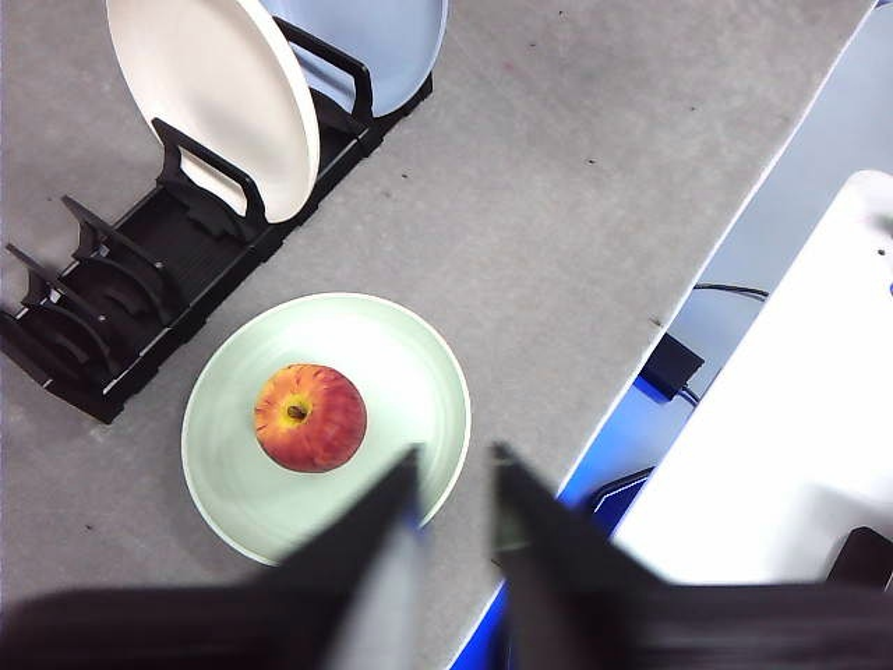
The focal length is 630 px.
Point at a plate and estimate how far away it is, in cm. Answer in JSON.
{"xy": [406, 378], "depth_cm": 46.9}
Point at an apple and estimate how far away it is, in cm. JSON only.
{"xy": [310, 416], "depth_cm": 39.9}
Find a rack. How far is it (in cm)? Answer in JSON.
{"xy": [141, 279], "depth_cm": 48.9}
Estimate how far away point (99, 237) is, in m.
0.495
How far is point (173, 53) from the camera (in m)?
0.486
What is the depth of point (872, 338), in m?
0.480
